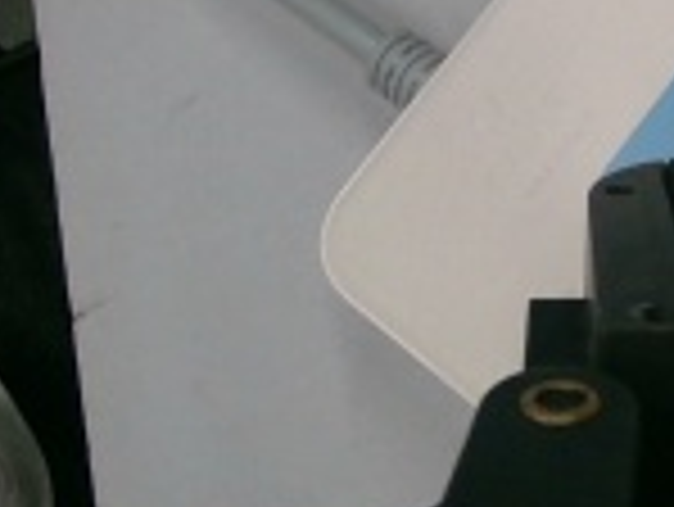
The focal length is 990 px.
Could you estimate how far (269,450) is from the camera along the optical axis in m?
0.18

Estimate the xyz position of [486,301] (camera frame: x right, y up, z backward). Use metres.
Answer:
(0.021, -0.007, -0.139)

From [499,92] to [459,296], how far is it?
3.2 centimetres

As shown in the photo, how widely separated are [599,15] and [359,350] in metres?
0.07

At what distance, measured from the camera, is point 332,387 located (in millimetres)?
179

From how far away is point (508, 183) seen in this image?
142mm

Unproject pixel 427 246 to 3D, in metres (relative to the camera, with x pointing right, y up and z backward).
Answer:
(0.014, 0.001, -0.145)

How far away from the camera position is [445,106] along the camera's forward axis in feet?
0.49

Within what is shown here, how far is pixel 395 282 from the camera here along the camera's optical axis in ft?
0.48

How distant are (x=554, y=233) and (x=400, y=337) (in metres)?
0.03

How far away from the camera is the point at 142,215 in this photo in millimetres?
207

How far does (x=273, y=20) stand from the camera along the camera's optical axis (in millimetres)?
207

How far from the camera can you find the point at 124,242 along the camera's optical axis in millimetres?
207

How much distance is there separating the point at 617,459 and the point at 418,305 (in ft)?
0.28

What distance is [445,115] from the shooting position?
0.492 ft

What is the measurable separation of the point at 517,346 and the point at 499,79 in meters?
0.04

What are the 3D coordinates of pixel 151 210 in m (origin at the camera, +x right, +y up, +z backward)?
(-0.035, 0.009, -0.207)
